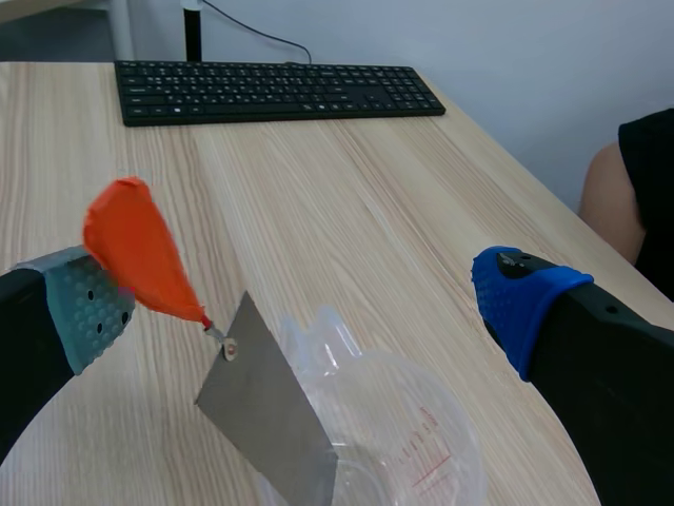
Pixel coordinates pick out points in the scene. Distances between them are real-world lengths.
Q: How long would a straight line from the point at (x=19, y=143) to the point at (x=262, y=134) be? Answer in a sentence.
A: Between the point at (x=19, y=143) and the point at (x=262, y=134), the distance is 229 millimeters.
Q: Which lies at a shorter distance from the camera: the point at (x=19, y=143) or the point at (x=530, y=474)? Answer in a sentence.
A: Weighing the point at (x=19, y=143) against the point at (x=530, y=474) for camera distance, the nearer is the point at (x=530, y=474).
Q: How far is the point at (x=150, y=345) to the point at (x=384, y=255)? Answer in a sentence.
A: The point at (x=150, y=345) and the point at (x=384, y=255) sit about 202 millimeters from each other.
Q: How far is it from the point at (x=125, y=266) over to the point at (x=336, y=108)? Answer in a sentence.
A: A string stretched from the point at (x=125, y=266) to the point at (x=336, y=108) would measure 463 millimeters.
